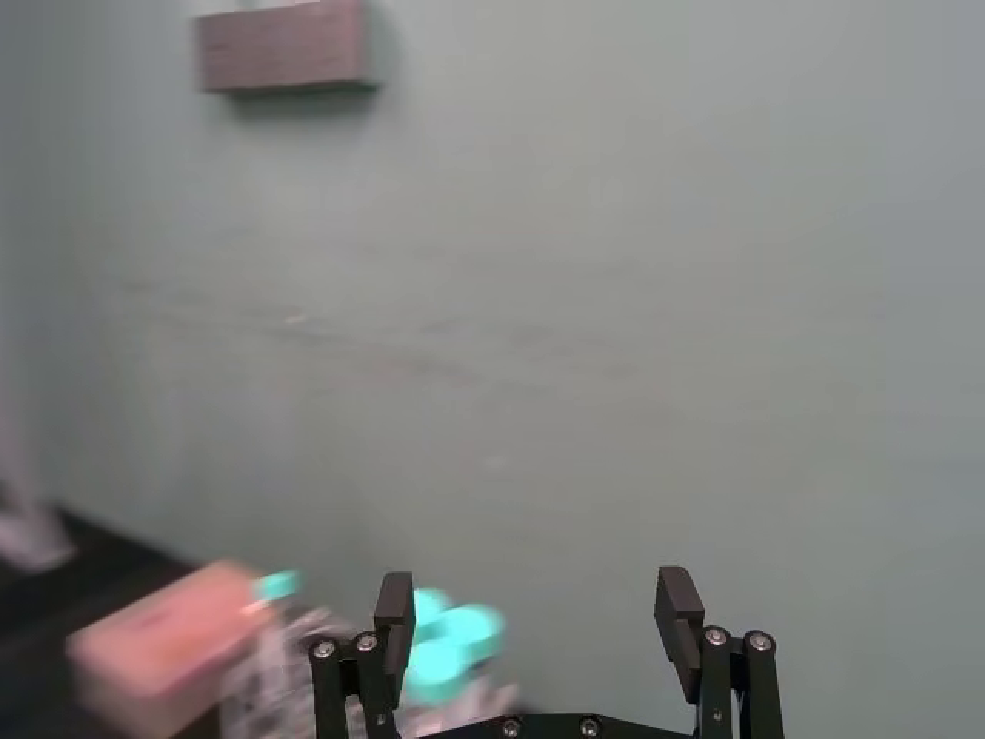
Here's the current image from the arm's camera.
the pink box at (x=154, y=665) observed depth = 402mm
